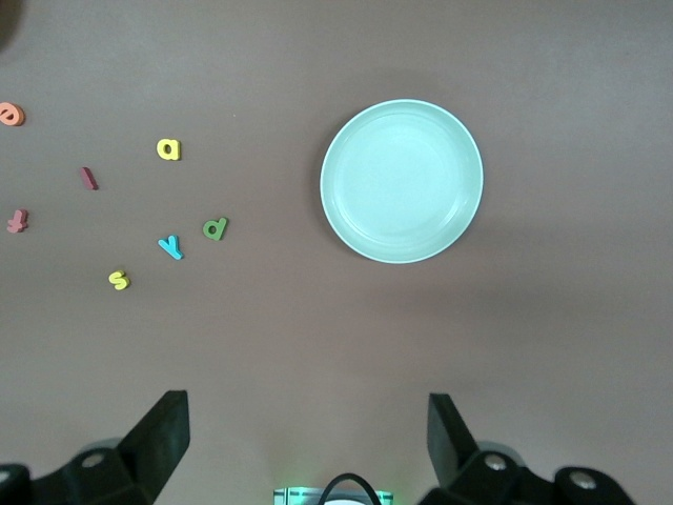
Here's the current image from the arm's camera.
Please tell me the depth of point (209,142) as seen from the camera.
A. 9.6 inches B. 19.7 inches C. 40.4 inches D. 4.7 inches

B

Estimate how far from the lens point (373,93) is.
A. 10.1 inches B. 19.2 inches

B

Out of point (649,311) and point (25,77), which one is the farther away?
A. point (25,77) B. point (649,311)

B

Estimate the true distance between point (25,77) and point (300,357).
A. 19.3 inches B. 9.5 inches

A

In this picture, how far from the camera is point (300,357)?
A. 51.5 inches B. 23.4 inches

B

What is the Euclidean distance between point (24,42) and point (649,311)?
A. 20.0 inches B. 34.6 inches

B

